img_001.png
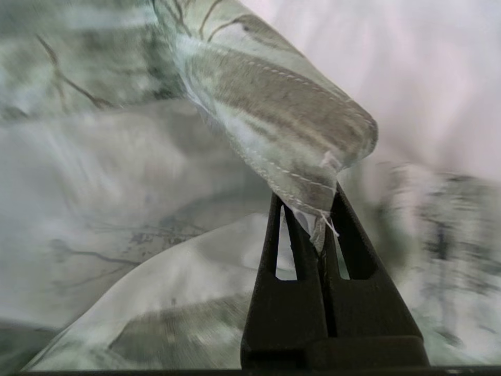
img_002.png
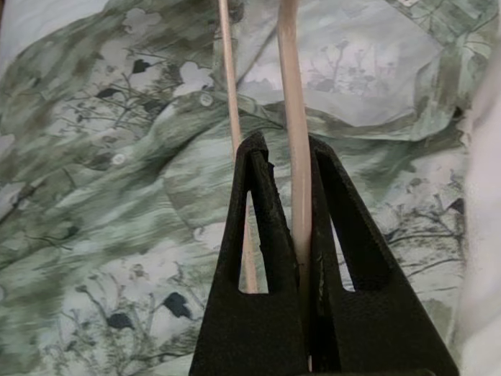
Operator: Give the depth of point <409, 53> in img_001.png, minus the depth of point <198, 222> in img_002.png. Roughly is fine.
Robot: -17 cm
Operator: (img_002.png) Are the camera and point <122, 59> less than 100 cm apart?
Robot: yes
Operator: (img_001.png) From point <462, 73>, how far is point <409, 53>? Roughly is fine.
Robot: about 3 cm
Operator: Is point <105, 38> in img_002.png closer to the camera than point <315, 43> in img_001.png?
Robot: no
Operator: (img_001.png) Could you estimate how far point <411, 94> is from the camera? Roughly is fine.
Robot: about 18 cm
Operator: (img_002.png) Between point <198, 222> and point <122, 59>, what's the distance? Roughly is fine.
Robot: about 24 cm
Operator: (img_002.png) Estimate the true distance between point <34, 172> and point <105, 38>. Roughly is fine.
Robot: about 18 cm
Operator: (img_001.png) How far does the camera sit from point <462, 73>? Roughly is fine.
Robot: about 16 cm
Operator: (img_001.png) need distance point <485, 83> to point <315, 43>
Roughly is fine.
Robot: about 12 cm
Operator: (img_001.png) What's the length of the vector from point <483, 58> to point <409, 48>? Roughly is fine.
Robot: about 4 cm
